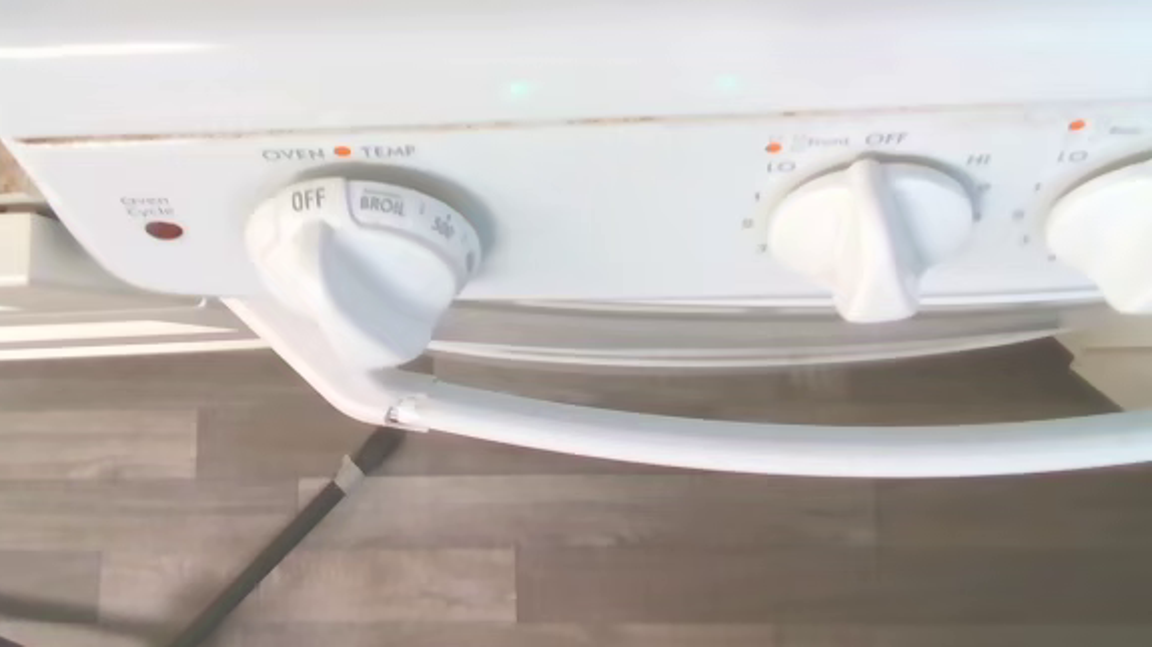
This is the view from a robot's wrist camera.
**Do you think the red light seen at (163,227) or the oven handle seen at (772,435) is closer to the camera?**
The red light.

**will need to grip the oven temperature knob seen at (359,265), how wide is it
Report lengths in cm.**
3.9 centimeters.

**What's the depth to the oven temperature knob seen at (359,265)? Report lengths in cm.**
29.1 centimeters.

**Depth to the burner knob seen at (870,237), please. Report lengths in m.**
0.286 meters.

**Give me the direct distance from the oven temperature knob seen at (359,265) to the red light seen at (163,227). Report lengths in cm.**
6.2 centimeters.

